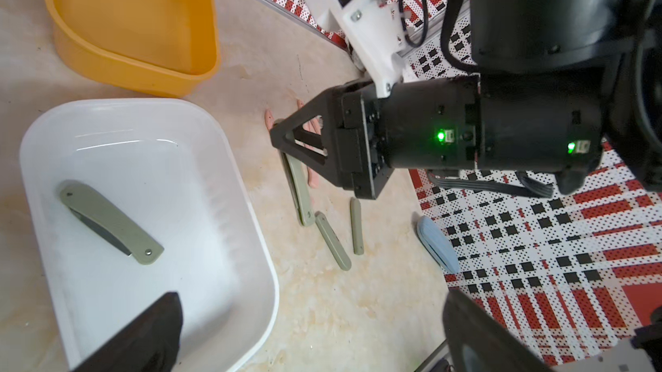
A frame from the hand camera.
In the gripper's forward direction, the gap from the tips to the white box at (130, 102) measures 7 inches.
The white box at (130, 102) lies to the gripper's left.
